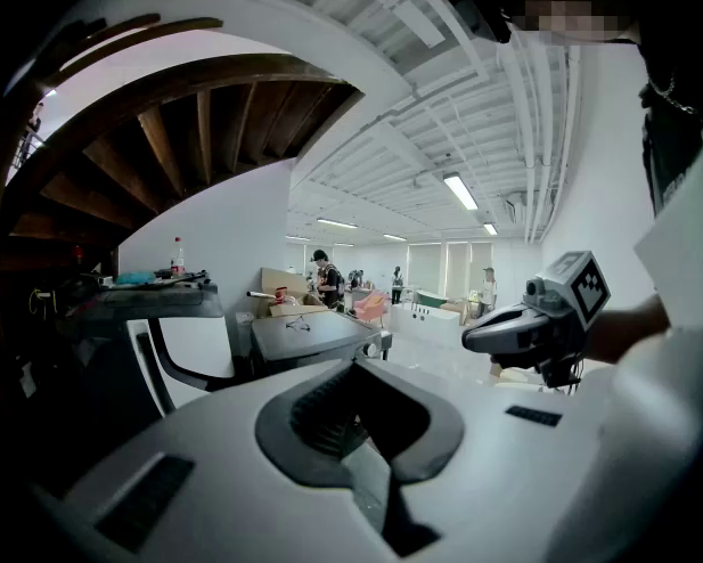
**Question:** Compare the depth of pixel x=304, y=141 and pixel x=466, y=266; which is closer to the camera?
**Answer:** Pixel x=304, y=141

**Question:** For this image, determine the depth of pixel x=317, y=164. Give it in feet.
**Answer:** 5.9 ft

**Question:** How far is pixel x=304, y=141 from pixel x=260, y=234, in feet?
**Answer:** 3.8 ft

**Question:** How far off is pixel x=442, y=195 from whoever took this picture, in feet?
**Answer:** 9.3 ft

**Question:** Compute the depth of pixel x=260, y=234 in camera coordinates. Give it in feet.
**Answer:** 5.9 ft

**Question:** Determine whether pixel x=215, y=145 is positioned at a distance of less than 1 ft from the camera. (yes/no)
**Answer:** No

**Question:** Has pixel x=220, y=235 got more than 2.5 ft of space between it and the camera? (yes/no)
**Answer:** Yes

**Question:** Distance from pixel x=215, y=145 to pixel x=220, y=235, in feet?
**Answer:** 2.9 ft

